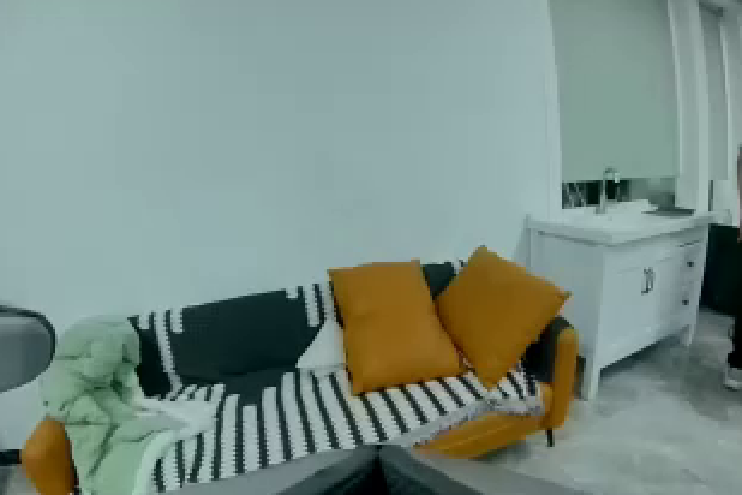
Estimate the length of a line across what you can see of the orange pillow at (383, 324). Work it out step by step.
Real size ≈ 34.2 cm
Edge pixels: (343, 332), (435, 314)
Apparent size = √((435 - 343)² + (332 - 314)²) = 94 px
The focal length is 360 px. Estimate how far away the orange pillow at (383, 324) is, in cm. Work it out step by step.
Distance from the camera = focal length × real size / apparent size = 360 × 34.2 / 94 = 131.0 cm
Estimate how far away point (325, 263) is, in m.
1.496
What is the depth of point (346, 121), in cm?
140.4
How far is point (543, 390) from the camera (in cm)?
112.6
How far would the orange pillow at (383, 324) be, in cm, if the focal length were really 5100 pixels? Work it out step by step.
Distance from the camera = focal length × real size / apparent size = 5100 × 34.2 / 94 = 1855.5 cm
